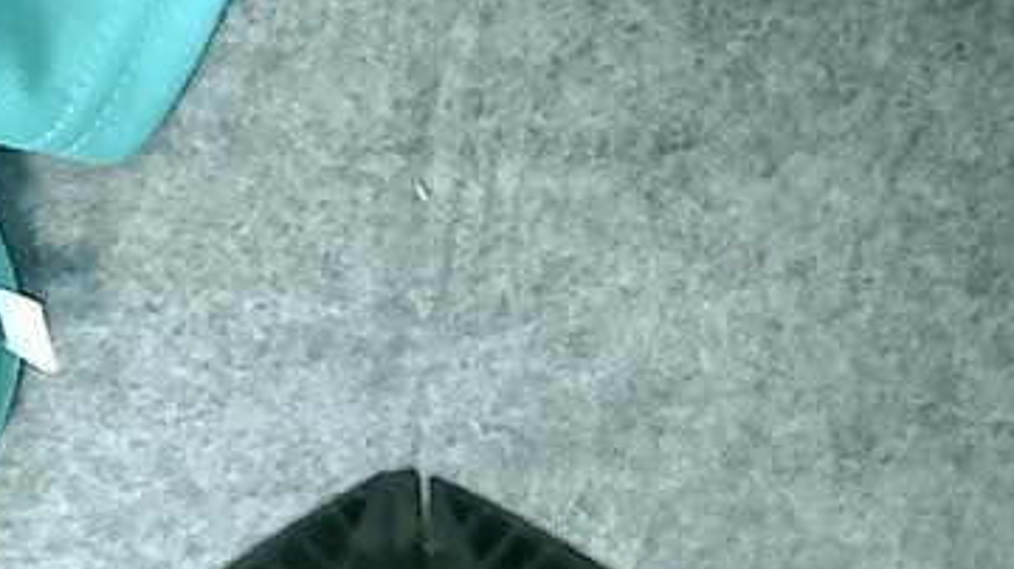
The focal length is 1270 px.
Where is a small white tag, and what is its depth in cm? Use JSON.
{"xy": [23, 316], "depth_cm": 21.6}
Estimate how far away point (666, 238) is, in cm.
22.2
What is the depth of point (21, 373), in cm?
23.1
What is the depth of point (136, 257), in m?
0.225
